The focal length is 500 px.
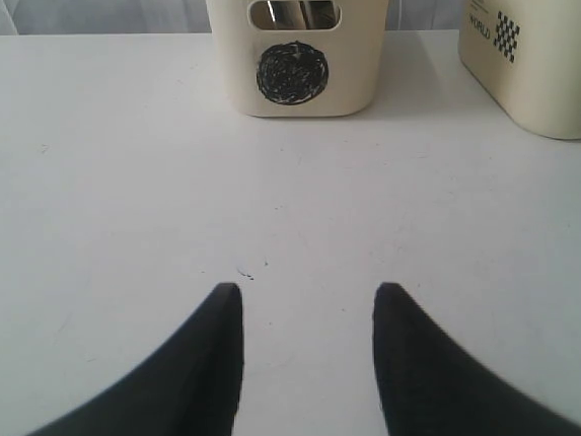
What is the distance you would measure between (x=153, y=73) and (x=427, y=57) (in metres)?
0.332

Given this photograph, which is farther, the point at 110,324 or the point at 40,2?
the point at 40,2

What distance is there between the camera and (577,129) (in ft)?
1.422

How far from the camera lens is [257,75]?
455 mm

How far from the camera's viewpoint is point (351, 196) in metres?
0.398

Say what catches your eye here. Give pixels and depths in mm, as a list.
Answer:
- triangle bin (547, 56): 403 mm
- circle bin (293, 25): 433 mm

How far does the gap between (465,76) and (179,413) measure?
565 mm

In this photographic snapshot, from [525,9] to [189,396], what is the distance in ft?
1.461

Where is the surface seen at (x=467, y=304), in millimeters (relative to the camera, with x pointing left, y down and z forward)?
(-110, 53, 311)

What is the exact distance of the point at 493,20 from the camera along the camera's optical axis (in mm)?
474

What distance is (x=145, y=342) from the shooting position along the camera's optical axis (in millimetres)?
298

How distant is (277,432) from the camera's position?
0.255 metres

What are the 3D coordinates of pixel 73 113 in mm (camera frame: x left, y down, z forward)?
(225, -109, 520)

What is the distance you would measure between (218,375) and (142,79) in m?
0.543

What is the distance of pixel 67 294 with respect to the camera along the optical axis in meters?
0.329

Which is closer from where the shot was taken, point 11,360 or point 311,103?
point 11,360

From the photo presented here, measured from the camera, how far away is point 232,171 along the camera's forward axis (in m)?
0.429

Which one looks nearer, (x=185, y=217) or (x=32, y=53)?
(x=185, y=217)
